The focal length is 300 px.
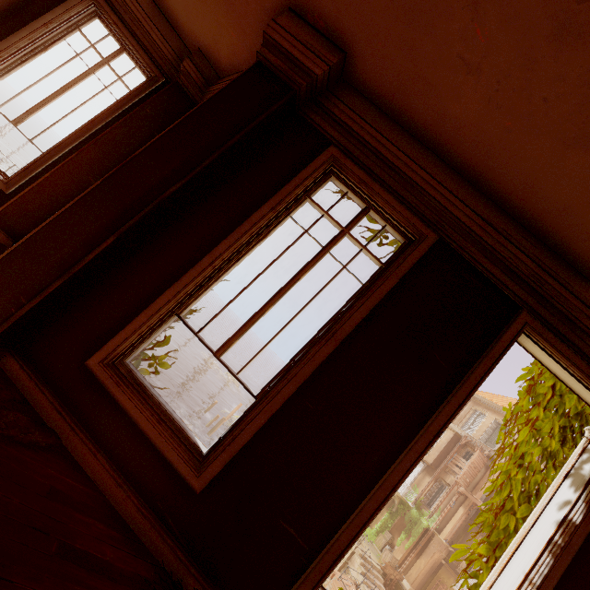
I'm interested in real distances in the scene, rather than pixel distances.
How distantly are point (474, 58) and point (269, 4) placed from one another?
2104 millimetres

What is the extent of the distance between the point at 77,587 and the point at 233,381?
7668 cm

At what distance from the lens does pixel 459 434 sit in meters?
28.1

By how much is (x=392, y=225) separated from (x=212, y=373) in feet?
232

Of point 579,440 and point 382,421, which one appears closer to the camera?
point 382,421

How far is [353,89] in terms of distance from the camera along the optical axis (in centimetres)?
284

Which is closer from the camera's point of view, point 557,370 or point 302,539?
point 302,539

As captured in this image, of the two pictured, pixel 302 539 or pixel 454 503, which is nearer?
pixel 302 539

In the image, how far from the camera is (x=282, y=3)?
108 inches

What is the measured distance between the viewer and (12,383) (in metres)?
2.22

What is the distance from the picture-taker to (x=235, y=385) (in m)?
73.1

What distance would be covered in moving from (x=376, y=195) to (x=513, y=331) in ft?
5.37

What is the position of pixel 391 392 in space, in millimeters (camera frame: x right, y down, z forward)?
(773, 780, 2367)

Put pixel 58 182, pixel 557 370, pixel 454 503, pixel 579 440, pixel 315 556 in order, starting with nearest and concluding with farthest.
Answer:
pixel 315 556
pixel 557 370
pixel 579 440
pixel 58 182
pixel 454 503

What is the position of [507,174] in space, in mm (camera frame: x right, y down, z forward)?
(1704, -965, 2365)

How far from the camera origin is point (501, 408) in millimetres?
27453

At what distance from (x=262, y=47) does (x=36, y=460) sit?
3696 mm

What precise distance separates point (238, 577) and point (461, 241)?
3135mm

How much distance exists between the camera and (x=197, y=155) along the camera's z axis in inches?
98.5

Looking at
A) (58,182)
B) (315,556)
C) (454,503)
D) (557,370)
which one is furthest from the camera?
(454,503)

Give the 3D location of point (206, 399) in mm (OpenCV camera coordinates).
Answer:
(-14969, 17790, 50156)

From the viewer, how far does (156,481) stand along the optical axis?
85.7 inches

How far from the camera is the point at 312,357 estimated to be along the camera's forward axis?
2355 millimetres
